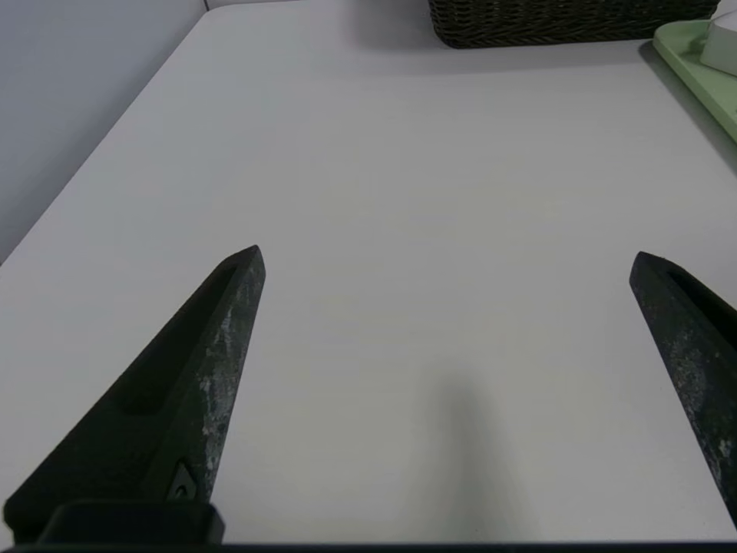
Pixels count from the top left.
the spot at pixel (679,173) observed depth	277 millimeters.
depth order the spot at pixel (515,350) vs the spot at pixel (120,323) - farther	The spot at pixel (120,323).
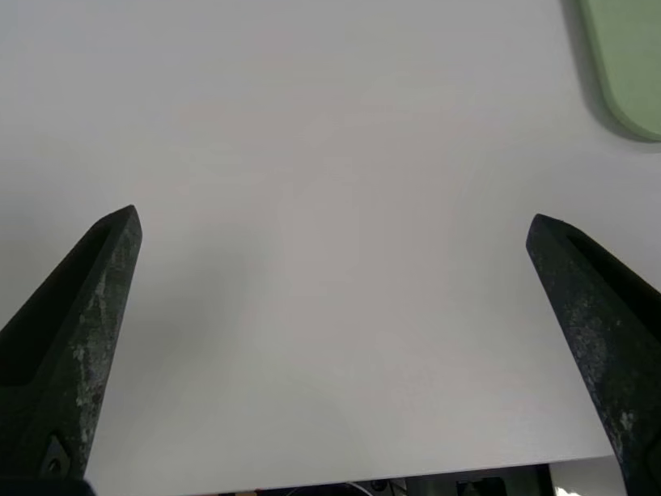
the spot at pixel (345,428) observed depth	283 millimeters.
depth order the spot at pixel (114,480) vs the spot at pixel (606,154) - farther	The spot at pixel (606,154).
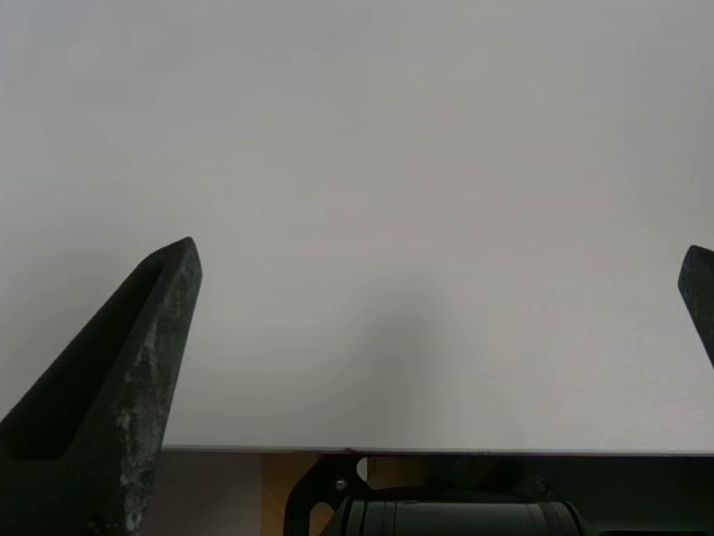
the spot at pixel (55,25) observed depth	297 millimeters.
